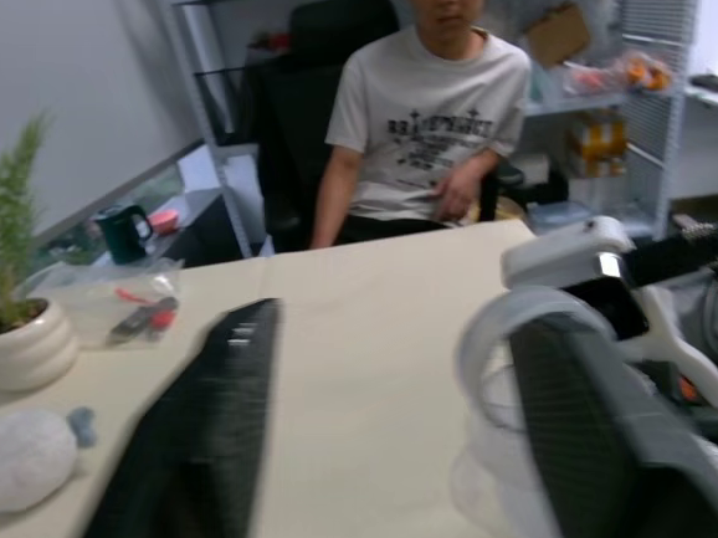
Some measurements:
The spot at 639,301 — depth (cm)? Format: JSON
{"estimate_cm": 17.7}
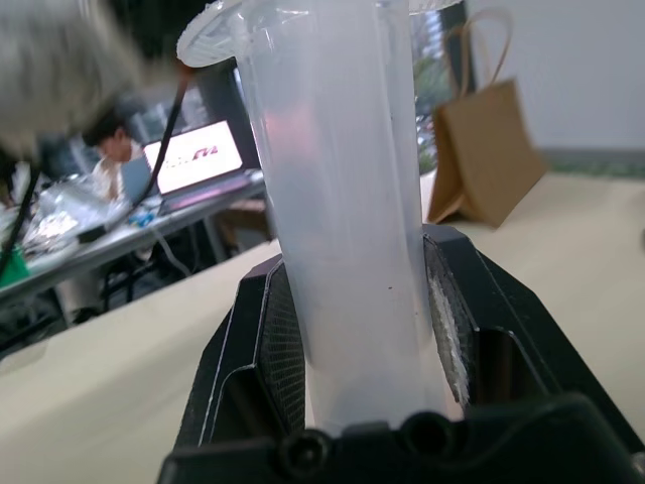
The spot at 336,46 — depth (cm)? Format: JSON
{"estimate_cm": 7.3}
